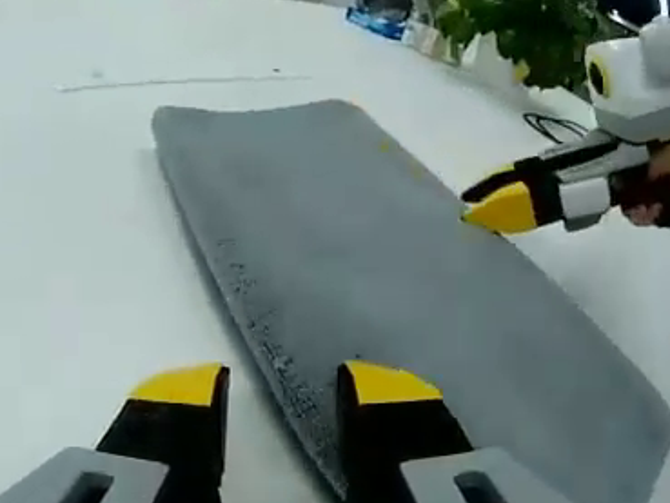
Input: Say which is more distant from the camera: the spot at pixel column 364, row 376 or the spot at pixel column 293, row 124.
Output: The spot at pixel column 293, row 124
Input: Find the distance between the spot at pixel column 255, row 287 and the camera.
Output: 151 mm
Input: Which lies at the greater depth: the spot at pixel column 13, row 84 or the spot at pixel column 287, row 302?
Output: The spot at pixel column 13, row 84
